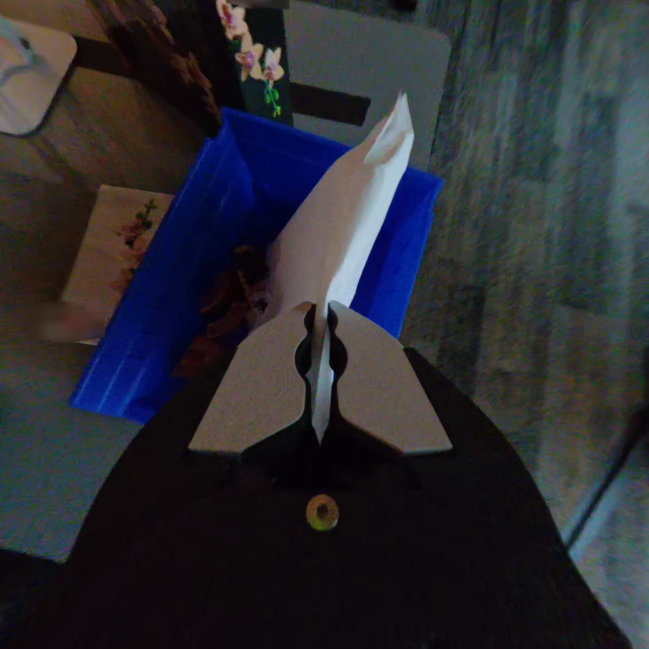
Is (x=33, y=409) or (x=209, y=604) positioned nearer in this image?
(x=209, y=604)

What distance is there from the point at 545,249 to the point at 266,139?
122.8 centimetres

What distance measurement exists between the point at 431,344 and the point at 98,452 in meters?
0.954

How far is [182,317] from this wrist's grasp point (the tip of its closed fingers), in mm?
203

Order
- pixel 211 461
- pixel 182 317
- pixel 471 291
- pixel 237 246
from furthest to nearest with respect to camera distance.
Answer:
pixel 471 291
pixel 237 246
pixel 182 317
pixel 211 461

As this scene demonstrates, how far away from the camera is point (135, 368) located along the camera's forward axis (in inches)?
9.65

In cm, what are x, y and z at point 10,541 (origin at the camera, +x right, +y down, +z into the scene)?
(-31.0, 21.4, 26.9)

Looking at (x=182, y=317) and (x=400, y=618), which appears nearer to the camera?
(x=400, y=618)

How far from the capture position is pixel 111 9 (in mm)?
279

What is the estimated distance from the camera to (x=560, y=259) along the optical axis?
1.061 m

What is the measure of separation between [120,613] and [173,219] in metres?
0.254

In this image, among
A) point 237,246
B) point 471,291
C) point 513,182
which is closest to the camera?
point 237,246

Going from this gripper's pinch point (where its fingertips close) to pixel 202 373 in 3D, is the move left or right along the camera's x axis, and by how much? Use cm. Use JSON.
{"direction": "left", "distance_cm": 3.6}

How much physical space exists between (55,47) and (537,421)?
57.13 inches

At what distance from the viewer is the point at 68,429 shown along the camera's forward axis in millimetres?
290

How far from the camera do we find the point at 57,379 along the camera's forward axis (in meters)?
0.299

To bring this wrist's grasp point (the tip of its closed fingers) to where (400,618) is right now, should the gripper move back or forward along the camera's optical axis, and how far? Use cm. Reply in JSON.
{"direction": "back", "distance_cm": 10.5}

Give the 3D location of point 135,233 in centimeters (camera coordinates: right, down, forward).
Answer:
(-23.0, -11.0, 33.1)

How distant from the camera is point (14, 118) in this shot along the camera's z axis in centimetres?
35.3

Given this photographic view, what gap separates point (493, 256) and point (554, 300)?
0.278 metres

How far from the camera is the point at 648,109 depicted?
1181 millimetres

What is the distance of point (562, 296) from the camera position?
3.396 feet

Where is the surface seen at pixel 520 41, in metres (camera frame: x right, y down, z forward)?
(0.888, -1.284, 1.236)

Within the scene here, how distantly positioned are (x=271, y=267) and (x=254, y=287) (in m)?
0.031

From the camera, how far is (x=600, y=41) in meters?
1.240

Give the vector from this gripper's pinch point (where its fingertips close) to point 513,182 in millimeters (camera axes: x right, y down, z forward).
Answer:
(777, -572, 973)

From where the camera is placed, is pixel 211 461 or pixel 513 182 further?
pixel 513 182
